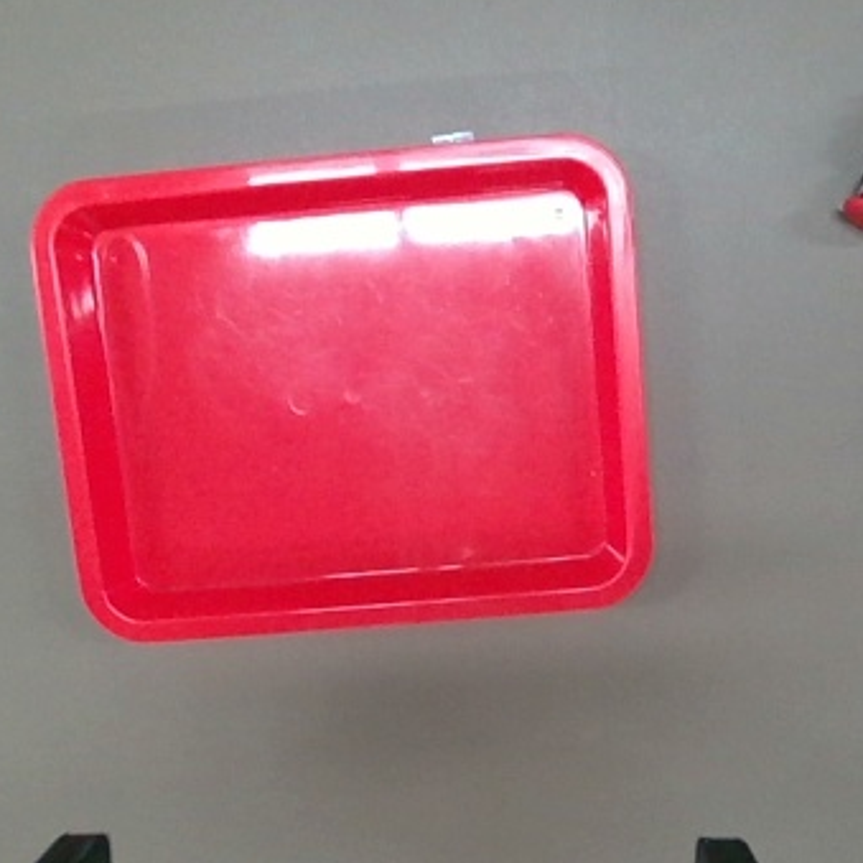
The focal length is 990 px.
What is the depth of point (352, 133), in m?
0.557
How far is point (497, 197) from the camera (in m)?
0.558
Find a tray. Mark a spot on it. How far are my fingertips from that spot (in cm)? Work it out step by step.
Where the fingertips would meet: pixel (406, 860), depth ~ 16.4 cm
Tray: pixel (344, 375), depth ~ 57.5 cm
Ahead = object depth - fingertip depth = 57.5 - 16.4 = 41.1 cm
Right of the fingertips ~ -6.2 cm
Down from the fingertips ~ -12.7 cm
Straight-line distance = sqrt(ahead**2 + right**2 + down**2) = sqrt(41.1**2 + (-6.2)**2 + (-12.7)**2) = 43.5 cm
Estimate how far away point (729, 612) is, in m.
0.594
